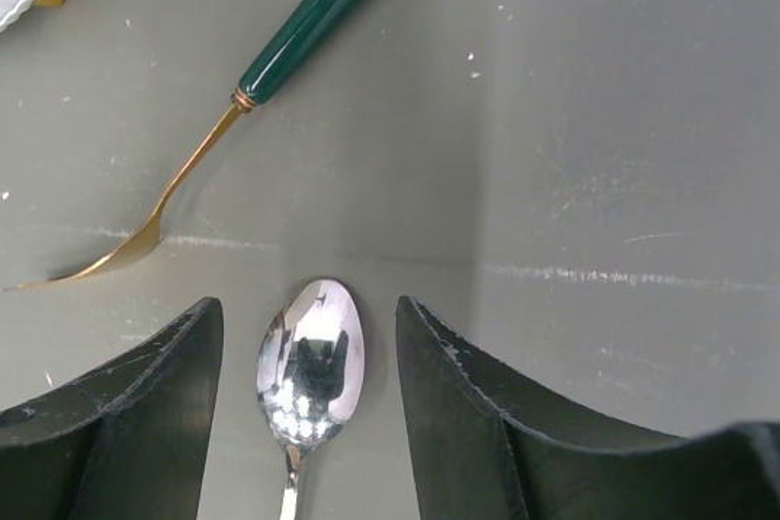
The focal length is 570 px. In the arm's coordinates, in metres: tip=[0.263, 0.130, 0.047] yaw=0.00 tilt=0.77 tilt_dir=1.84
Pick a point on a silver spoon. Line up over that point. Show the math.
Silver spoon: pixel (311, 358)
Spot straight below the gripper: (336, 281)
Gap right in the image ≈ -0.007 m
Gap up in the image ≈ -0.025 m
Image right, in the arm's axes = (cos(yaw), sin(yaw)) = (cos(0.00), sin(0.00)) = (1.000, 0.000)
Image up, in the arm's axes = (-sin(yaw), cos(yaw)) = (0.000, 1.000)
Move = gap right × image right + gap up × image up = -0.007 × (1.000, 0.000) + (-0.025) × (0.000, 1.000) = (-0.007, -0.025) m
Target = tip + move = (0.263, 0.130) + (-0.007, -0.025) = (0.256, 0.105) m
Length of the move = √((-0.007)² + (-0.025)²) = 0.026 m
Lined up already (within 0.02 m)? 0.026 ≥ 0.02, so no
